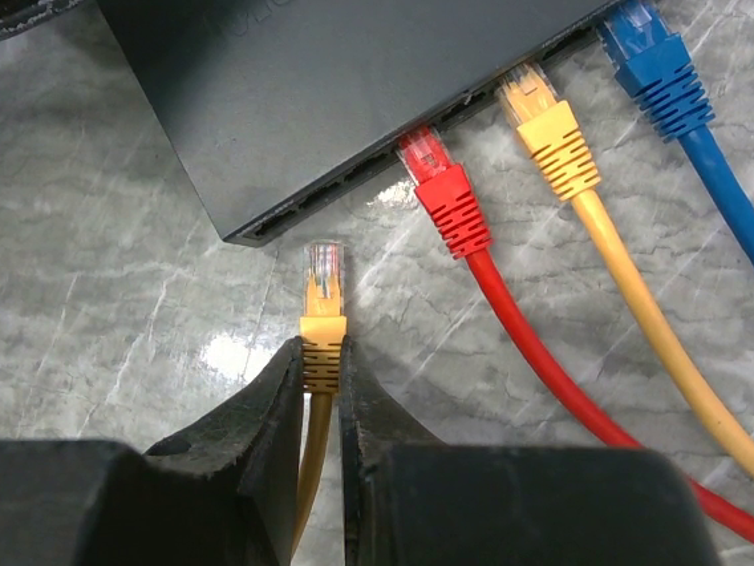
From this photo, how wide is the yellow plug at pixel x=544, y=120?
13mm
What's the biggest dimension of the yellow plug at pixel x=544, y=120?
34mm
